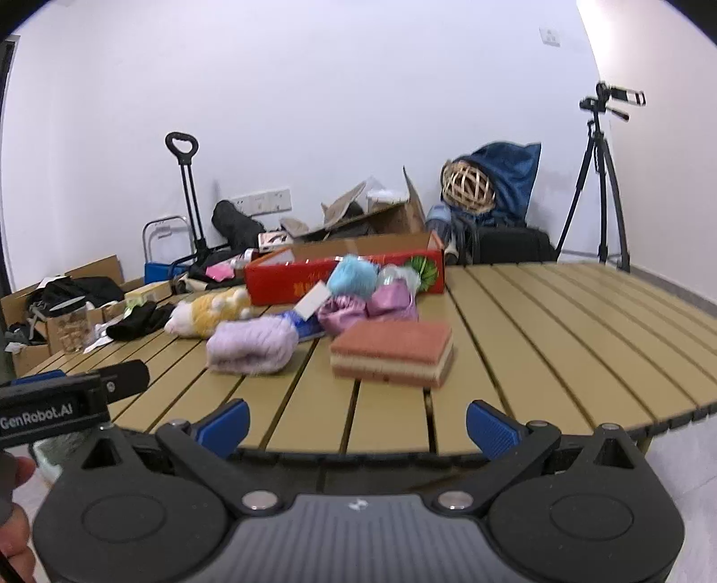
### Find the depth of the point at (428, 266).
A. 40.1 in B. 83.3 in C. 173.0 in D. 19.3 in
D. 19.3 in

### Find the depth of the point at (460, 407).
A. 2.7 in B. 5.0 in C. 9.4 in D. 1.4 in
C. 9.4 in

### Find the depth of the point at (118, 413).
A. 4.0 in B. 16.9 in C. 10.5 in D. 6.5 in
C. 10.5 in

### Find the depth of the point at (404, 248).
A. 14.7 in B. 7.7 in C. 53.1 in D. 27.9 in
D. 27.9 in

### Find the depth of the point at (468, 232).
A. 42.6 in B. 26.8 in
B. 26.8 in

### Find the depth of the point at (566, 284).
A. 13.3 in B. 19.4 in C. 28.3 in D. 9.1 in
B. 19.4 in

